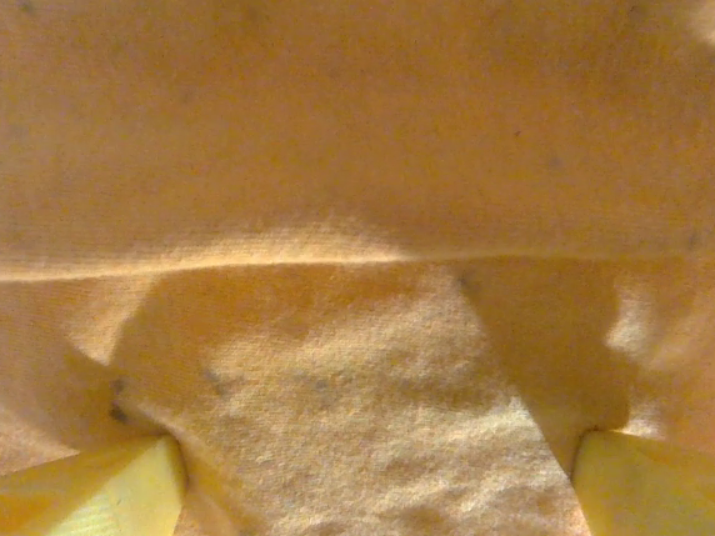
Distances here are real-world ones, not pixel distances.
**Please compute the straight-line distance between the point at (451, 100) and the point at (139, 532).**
8.4 centimeters

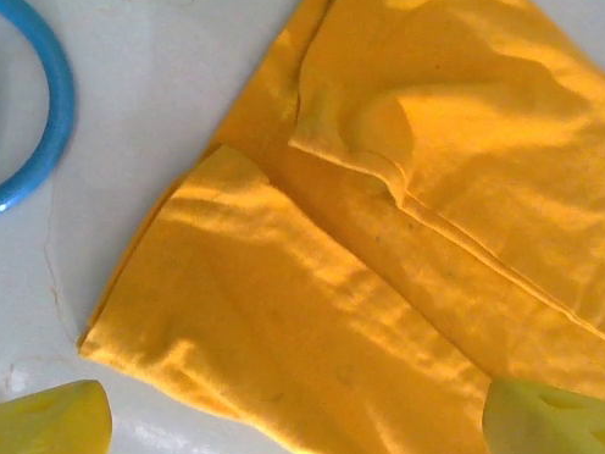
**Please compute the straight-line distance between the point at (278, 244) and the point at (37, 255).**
9.4 centimeters

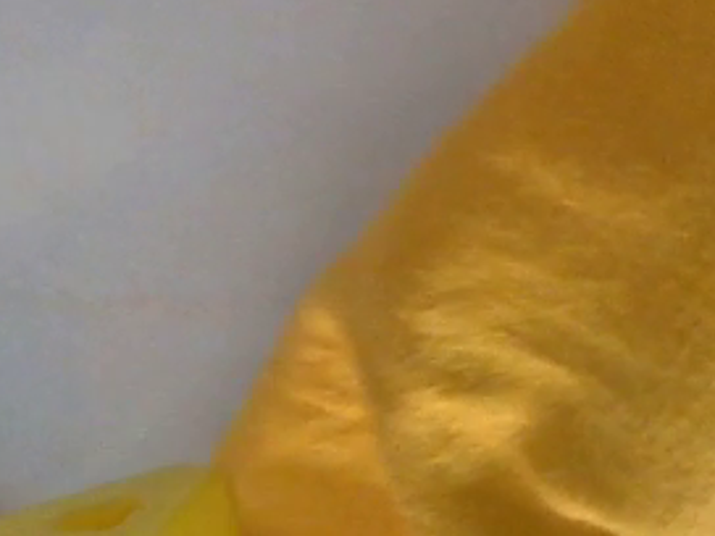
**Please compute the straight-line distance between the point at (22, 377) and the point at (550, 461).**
11.0 centimeters

